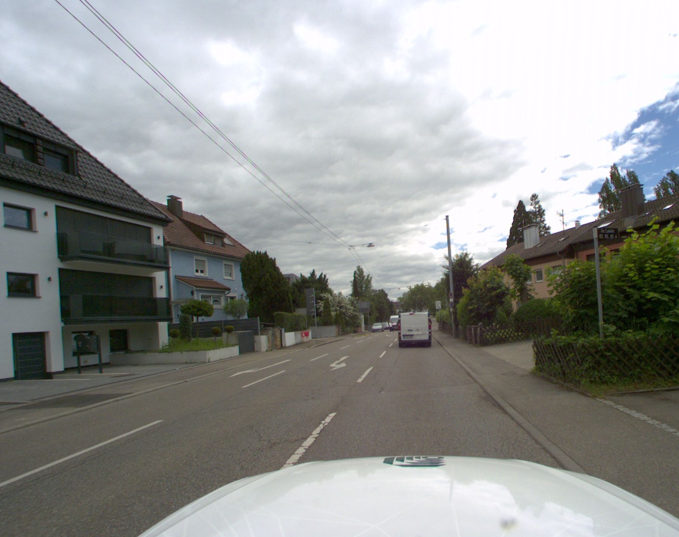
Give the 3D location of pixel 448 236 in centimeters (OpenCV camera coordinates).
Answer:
(774, -223, 2559)

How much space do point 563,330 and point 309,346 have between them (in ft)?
65.4

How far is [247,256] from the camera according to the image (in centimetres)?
3169

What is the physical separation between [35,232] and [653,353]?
21.3 meters

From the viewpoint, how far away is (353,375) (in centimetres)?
1020

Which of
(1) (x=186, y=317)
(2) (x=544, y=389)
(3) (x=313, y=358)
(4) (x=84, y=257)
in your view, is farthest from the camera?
(1) (x=186, y=317)

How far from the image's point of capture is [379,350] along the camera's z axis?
18776 millimetres

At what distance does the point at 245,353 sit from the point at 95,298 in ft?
22.8

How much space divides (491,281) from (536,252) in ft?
45.6

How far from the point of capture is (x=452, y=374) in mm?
9536

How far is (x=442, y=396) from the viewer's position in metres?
6.88

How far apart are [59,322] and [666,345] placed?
21.1 m

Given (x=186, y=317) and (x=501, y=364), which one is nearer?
(x=501, y=364)

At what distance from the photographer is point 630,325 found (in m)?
6.39

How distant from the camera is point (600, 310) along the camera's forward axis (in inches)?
259

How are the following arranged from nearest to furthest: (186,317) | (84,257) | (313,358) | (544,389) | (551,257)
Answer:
1. (544,389)
2. (313,358)
3. (84,257)
4. (186,317)
5. (551,257)

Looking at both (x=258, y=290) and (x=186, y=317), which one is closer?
(x=186, y=317)

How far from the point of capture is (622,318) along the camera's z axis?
669 cm

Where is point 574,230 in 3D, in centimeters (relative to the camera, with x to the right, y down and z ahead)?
(2083, -348, 3043)

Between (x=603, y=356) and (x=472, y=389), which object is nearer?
(x=603, y=356)

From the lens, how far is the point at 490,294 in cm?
1941

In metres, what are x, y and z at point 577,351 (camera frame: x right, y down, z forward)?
(4.46, 1.49, 6.16)

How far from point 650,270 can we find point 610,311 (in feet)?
4.52
